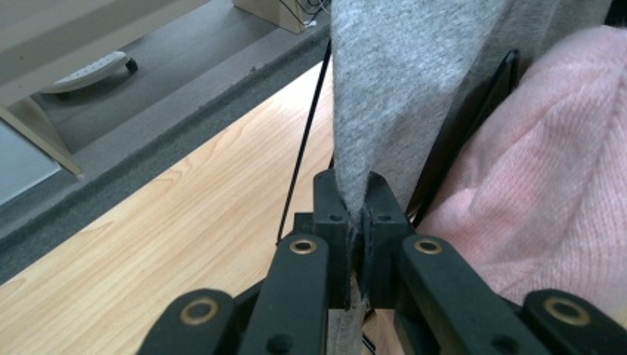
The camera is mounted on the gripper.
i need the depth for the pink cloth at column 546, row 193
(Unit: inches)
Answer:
4.0 inches
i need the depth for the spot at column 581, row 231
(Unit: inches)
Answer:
3.3 inches
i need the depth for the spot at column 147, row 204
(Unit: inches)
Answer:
12.9 inches
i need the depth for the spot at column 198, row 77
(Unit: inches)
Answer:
58.3 inches
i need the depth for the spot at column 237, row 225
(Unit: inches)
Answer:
11.7 inches
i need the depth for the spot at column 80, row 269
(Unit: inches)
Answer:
11.5 inches
